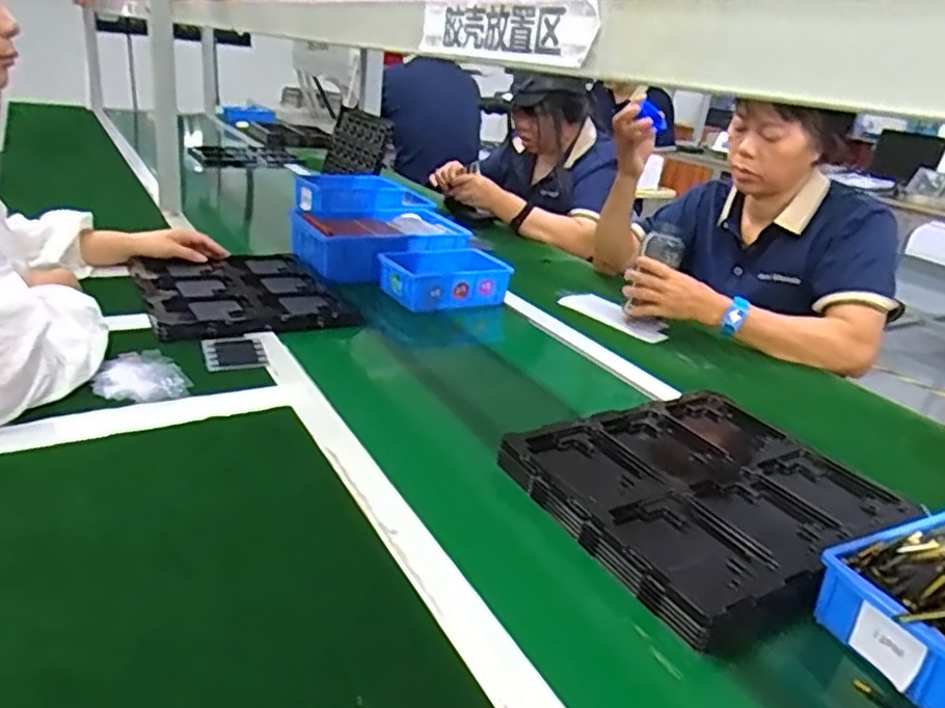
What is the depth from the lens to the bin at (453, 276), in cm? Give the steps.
Edges: (379, 285), (511, 276)
Real span across the view: about 22.5 cm
Span in pixels = sqrt((511 - 379)^2 + (285 - 276)^2) = 132 px
Focal length: about 700 px
Depth = focal length * real span / span in pixels = 700 * 22.5 / 132 = 119.3 cm
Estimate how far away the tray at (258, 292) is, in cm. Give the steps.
Edges: (146, 312), (352, 306)
Real span across the view: about 30.9 cm
Span in pixels = sqrt((352 - 146)^2 + (312 - 306)^2) = 206 px
Depth = focal length * real span / span in pixels = 700 * 30.9 / 206 = 105.0 cm
